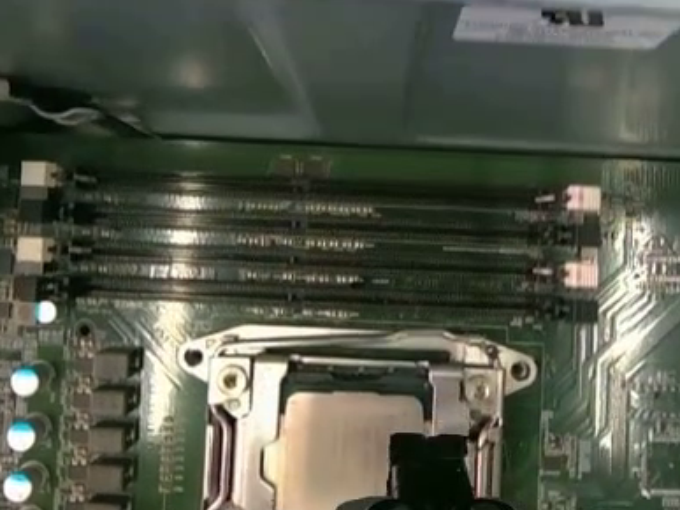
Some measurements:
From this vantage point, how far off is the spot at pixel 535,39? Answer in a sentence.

The spot at pixel 535,39 lies at roughly 9.8 centimetres from the camera.

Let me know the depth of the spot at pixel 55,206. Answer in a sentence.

In camera coordinates, the spot at pixel 55,206 has a depth of 19.3 centimetres.

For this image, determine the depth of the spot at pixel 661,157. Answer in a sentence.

The spot at pixel 661,157 is at a depth of 19.5 centimetres.

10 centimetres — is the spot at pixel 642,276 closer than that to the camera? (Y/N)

N.

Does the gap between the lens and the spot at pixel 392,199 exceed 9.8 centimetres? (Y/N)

Y.

